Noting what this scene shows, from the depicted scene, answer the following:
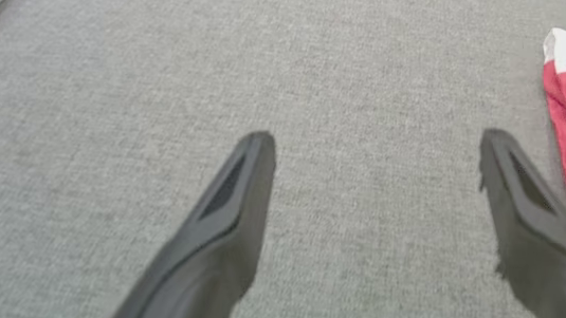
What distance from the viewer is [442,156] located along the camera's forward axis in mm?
197

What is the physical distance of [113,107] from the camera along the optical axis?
0.700 feet

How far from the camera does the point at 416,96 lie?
0.730 ft

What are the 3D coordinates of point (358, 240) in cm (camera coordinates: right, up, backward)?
(2.5, -2.7, -17.3)

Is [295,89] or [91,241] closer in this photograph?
[91,241]

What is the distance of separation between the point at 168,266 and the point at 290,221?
10.3 centimetres

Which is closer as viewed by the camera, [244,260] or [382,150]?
[244,260]

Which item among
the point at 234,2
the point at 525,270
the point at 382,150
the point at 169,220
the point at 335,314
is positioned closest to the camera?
the point at 525,270

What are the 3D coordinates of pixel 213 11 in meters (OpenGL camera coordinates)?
(-0.035, 0.076, -0.268)

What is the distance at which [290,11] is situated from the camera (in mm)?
272

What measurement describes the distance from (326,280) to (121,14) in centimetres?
17.3

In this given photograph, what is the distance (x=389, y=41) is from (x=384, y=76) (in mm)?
31

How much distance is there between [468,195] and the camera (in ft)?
0.606

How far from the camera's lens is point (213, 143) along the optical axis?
0.201 m

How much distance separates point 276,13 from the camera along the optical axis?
0.883 feet

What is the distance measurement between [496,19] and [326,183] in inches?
6.54

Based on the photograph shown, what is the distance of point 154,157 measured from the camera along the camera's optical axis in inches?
7.71

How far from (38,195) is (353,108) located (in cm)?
11.7

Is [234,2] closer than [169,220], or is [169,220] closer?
[169,220]

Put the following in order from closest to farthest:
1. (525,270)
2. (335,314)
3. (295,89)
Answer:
(525,270) < (335,314) < (295,89)

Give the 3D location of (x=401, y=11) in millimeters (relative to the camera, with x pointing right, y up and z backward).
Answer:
(66, 83, -279)

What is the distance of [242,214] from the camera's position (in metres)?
0.086
